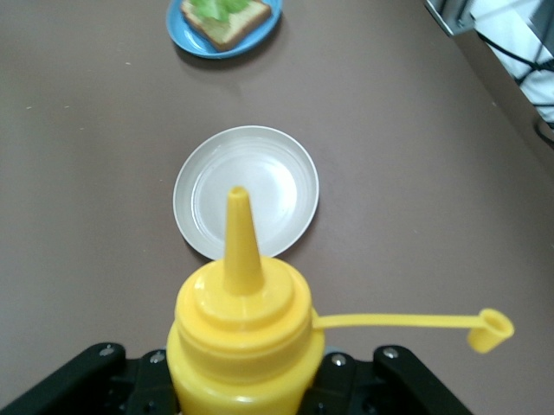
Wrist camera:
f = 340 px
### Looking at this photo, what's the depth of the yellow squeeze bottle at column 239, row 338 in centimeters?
The distance from the camera to the yellow squeeze bottle at column 239, row 338 is 8.7 centimetres.

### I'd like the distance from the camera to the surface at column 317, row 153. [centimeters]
The distance between the camera and the surface at column 317, row 153 comes out to 47.7 centimetres.

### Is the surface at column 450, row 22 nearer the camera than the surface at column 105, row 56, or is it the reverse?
Between the surface at column 450, row 22 and the surface at column 105, row 56, the one that comes first in depth is the surface at column 450, row 22.

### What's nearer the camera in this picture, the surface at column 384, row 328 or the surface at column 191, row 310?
For the surface at column 384, row 328 versus the surface at column 191, row 310, closer to the camera is the surface at column 191, row 310.

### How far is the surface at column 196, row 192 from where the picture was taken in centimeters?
The depth of the surface at column 196, row 192 is 47.6 centimetres.

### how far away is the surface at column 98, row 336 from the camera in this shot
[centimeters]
The camera is separated from the surface at column 98, row 336 by 43.7 centimetres.

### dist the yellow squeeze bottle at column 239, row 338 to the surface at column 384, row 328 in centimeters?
distance from the yellow squeeze bottle at column 239, row 338 to the surface at column 384, row 328 is roughly 34.9 centimetres

